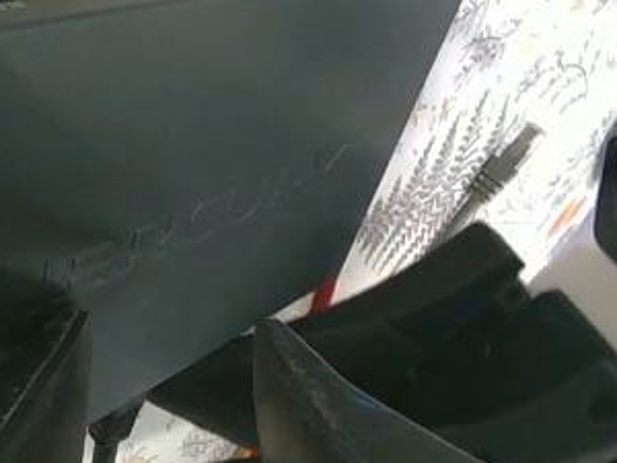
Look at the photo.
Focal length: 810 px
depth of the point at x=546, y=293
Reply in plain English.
Close to 245 mm.
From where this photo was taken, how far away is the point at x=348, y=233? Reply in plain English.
230 mm.
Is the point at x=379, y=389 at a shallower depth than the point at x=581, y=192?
yes
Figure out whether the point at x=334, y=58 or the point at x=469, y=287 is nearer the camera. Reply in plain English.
Looks like the point at x=334, y=58.
